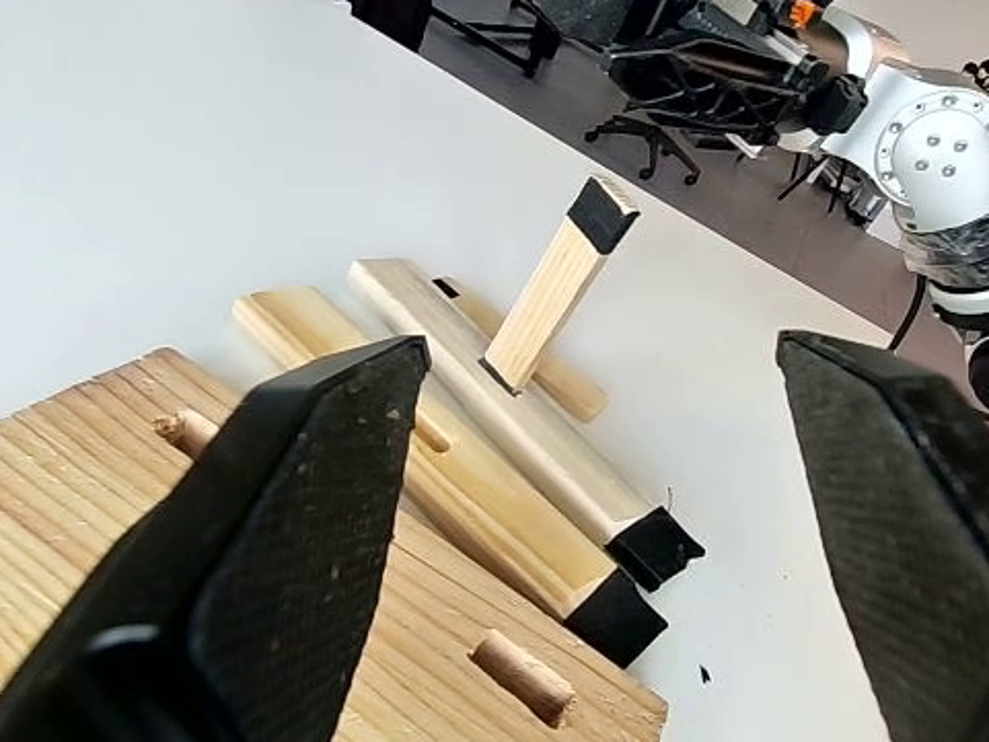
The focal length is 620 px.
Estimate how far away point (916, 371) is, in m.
0.074
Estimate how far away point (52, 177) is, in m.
0.333
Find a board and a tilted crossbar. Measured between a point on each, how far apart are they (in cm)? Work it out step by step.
Board: at (29, 527), depth ≈ 18.1 cm
Tilted crossbar: at (554, 292), depth ≈ 29.0 cm
Gap across the image ≈ 16.4 cm
Depth gap = 29.0 − 18.1 = 10.9 cm
Distance = √(gap across the image² + depth gap²) = √(16.4² + 10.9²) = 19.7 cm
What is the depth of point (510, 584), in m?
0.252
